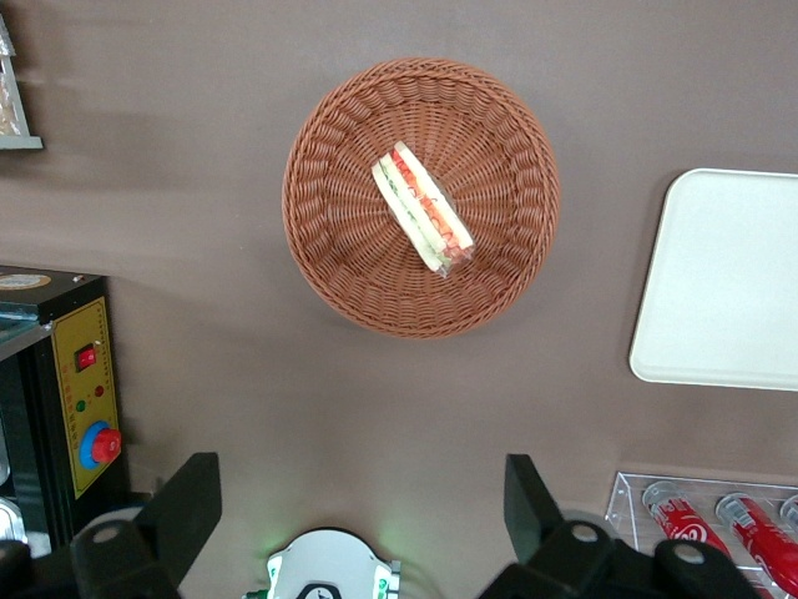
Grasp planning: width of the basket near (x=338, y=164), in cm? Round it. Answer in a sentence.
The estimated width of the basket near (x=338, y=164) is 29 centimeters.
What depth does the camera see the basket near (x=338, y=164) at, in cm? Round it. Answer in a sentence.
In this image, the depth of the basket near (x=338, y=164) is roughly 54 centimeters.
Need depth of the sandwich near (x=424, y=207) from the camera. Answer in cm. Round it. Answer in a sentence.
In this image, the depth of the sandwich near (x=424, y=207) is roughly 47 centimeters.
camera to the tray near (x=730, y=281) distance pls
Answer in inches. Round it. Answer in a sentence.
The tray near (x=730, y=281) sits 23 inches from the camera.
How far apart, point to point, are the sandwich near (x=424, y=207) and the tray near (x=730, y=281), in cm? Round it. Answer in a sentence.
From the sandwich near (x=424, y=207) to the tray near (x=730, y=281) it is 40 centimeters.
